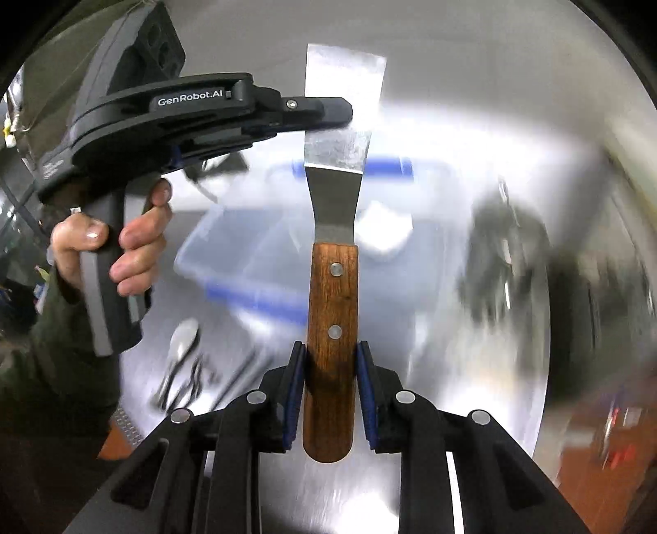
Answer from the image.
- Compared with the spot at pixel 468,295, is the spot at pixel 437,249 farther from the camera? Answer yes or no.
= yes
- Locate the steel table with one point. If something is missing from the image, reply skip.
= 451,369
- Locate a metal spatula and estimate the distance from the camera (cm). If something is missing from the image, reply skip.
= 332,296, 11.7 centimetres
